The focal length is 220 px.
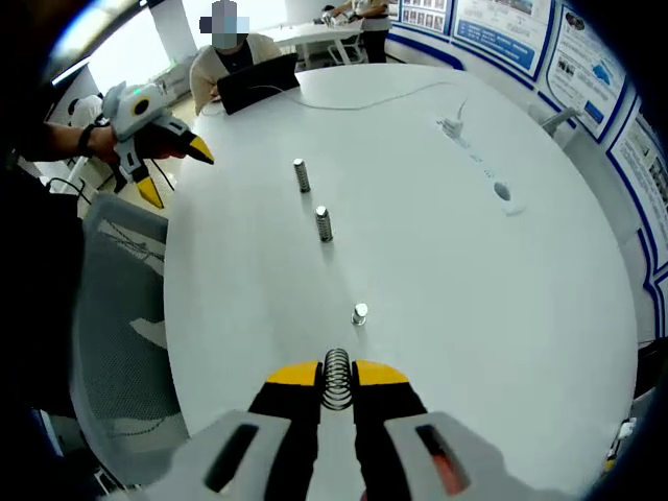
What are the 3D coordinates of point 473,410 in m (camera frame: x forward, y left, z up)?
(0.180, -0.164, -0.184)

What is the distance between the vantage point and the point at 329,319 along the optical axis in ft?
0.783

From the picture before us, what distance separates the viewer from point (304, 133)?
37.8 centimetres

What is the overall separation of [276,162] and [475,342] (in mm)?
407

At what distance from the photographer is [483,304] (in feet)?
0.765

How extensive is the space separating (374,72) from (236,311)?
0.776m

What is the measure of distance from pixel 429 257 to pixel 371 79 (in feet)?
1.917

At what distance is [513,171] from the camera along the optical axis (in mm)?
327

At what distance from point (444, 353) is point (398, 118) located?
0.446 meters

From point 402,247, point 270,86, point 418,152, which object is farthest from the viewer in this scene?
point 270,86

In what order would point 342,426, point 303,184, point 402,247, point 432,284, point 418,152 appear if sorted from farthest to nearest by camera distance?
point 418,152
point 303,184
point 402,247
point 432,284
point 342,426

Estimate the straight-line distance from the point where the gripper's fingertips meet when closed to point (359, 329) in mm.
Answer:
110

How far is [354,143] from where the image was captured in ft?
1.165

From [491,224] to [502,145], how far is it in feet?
0.924

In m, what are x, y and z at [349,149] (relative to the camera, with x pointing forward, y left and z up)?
(0.348, -0.019, 0.189)

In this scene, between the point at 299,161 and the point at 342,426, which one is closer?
the point at 342,426

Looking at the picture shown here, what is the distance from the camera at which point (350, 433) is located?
18.4 cm

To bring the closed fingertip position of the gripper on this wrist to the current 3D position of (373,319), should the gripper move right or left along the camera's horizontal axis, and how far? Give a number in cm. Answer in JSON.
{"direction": "right", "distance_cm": 3.5}

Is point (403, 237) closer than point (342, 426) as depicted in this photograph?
No

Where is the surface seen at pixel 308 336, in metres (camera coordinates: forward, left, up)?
(0.232, 0.033, -0.086)

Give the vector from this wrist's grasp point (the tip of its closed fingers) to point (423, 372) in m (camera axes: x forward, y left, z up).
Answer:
(0.083, -0.091, -0.064)

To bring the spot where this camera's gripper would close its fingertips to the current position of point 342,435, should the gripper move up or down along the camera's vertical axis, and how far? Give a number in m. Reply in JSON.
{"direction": "down", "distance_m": 0.132}

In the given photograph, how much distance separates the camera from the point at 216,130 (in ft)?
1.389

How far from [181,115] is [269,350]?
11.786 ft

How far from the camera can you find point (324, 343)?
0.748 feet

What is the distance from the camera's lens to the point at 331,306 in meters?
0.245
